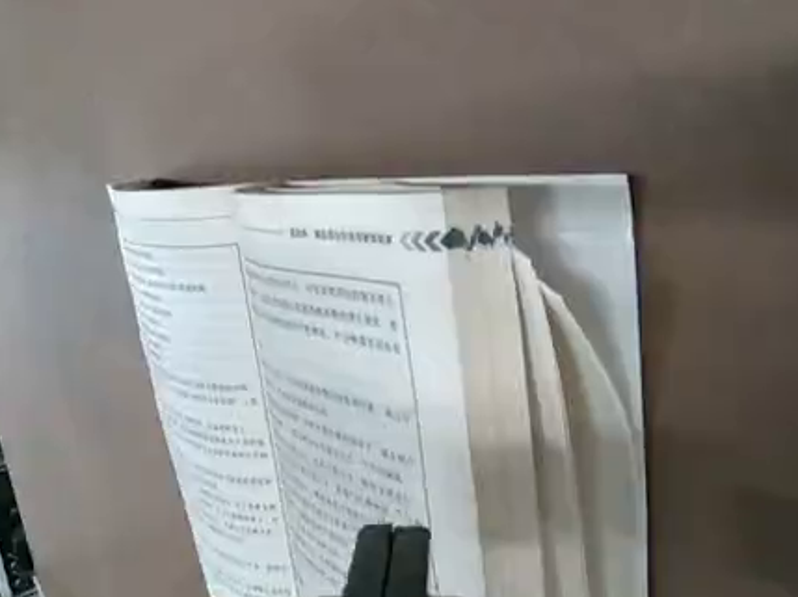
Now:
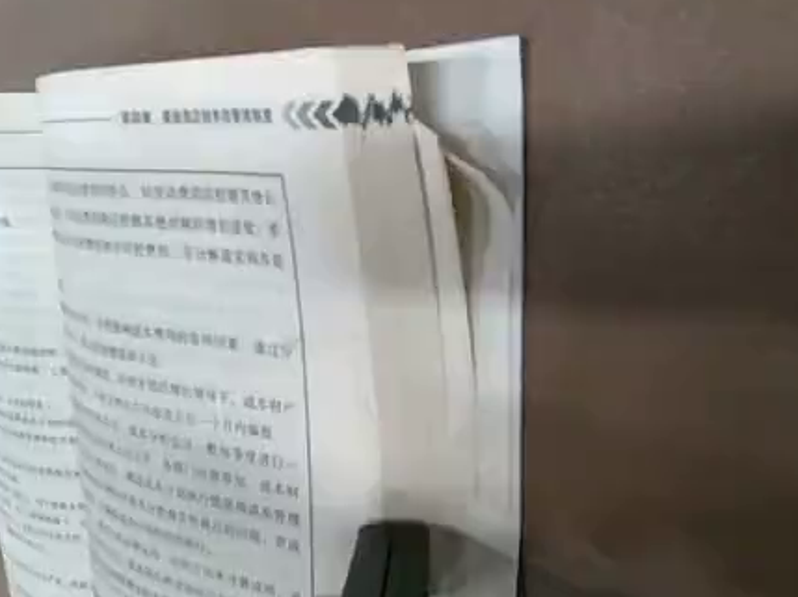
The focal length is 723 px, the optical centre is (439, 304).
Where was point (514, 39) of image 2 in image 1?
[621, 177]
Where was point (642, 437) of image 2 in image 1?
[734, 450]
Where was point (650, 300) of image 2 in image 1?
[734, 358]
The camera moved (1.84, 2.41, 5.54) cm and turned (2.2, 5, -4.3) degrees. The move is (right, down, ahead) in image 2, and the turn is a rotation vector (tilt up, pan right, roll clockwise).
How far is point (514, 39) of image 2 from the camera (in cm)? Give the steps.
Same point in image 1: (621, 177)
Lens distortion: small
Without the rotation = (621, 177) rotated by (-2.2, -5, 4.3) degrees = (562, 219)
Parallax in y = 219 - 39 = 180 px
Pixels from centre = 219 - 304 = -85 px
Depth = (focal length · move down - pixels from centre · move ahead) / parallax = (723 · 2.41 - (-85) · 5.54) / 180 = (1742.43 - (-470.9)) / 180 = 2213.33 / 180 = 12.3 cm
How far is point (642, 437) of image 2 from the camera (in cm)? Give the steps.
Same point in image 1: (734, 450)
Lens distortion: small
Without the rotation = (734, 450) rotated by (-2.2, -5, 4.3) degrees = (653, 493)
Parallax in y = 493 - 437 = 56 px
Pixels from centre = 493 - 304 = 189 px
Depth = (focal length · move down - pixels from centre · move ahead) / parallax = (723 · 2.41 - 189 · 5.54) / 56 = (1742.43 - 1047.06) / 56 = 695.37 / 56 = 12.4 cm
